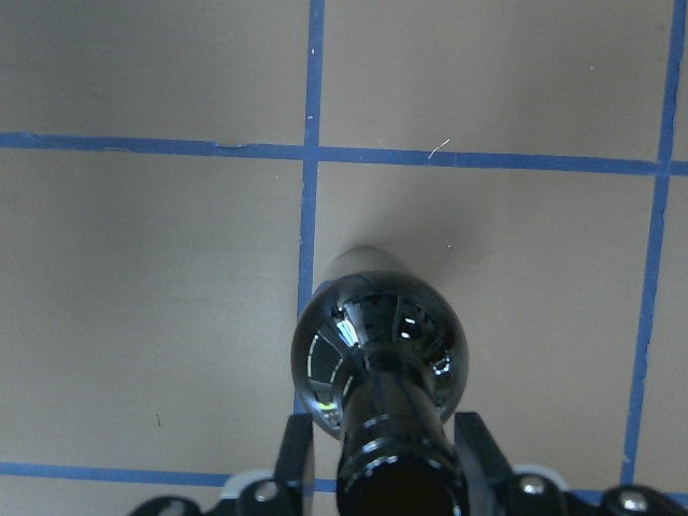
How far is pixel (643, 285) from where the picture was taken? Approximately 13.7 inches.
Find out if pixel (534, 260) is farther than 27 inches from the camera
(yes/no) no
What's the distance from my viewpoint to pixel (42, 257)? Somewhere near 13.7 inches.
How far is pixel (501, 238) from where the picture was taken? Its depth is about 13.6 inches.
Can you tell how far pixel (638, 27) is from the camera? Around 13.0 inches.
